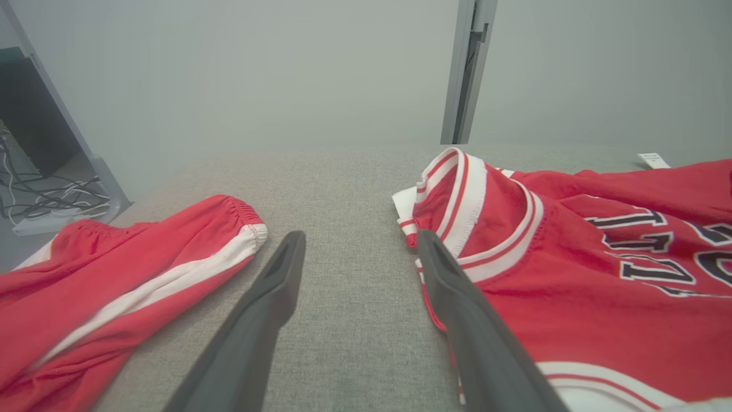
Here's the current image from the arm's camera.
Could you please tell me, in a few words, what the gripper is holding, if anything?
Nothing is being held
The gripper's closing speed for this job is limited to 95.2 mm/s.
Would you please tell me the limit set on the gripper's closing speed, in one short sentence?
The gripper's closing speed is limited to 95.2 mm/s.
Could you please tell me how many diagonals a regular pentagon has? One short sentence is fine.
A regular pentagon has five diagonals.
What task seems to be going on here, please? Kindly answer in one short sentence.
The robot seems to be handling or arranging red clothes on a flat surface.
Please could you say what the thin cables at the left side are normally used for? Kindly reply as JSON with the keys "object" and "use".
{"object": "cables", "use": "carrying electrical power or data"}
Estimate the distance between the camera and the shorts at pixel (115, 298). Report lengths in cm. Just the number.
16.8
